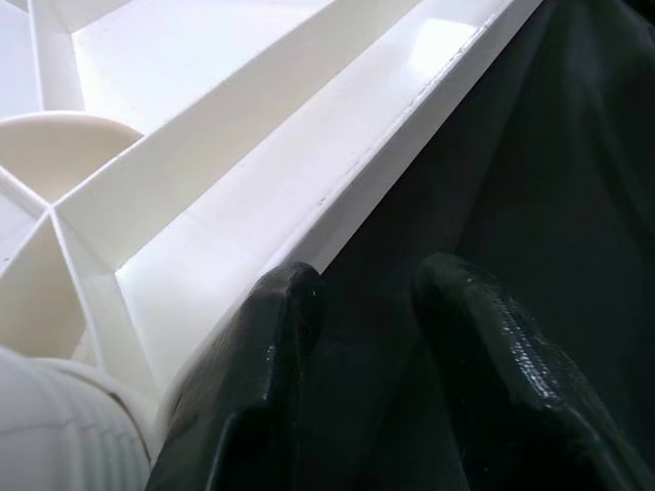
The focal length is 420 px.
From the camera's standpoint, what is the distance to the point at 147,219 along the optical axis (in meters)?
0.146

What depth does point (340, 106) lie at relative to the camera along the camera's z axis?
185mm

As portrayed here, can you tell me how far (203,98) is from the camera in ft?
0.476

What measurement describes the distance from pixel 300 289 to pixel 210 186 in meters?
0.097

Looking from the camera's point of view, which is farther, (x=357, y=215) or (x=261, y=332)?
(x=357, y=215)

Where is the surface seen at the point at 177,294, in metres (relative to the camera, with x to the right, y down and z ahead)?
(-0.050, 0.016, 0.136)

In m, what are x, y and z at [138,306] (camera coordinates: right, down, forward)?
(-0.061, 0.020, 0.133)

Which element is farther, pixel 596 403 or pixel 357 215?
pixel 357 215

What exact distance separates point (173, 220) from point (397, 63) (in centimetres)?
12.8

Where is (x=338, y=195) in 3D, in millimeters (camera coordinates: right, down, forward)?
(2, -13, 113)

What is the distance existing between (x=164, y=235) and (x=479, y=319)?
120mm

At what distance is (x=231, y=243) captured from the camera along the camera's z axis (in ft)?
0.483

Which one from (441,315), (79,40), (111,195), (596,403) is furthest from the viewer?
(79,40)

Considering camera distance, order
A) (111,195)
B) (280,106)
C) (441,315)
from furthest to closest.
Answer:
(280,106)
(111,195)
(441,315)

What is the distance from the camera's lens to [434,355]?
86 millimetres

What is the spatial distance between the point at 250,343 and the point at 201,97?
0.109 meters

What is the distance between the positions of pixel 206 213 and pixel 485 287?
0.114 metres

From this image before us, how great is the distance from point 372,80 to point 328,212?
4.28 inches

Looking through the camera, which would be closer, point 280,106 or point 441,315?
point 441,315

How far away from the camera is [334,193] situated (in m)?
0.113

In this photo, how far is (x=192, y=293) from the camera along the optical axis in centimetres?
13.5

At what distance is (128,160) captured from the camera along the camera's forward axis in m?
0.127

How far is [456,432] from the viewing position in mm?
73
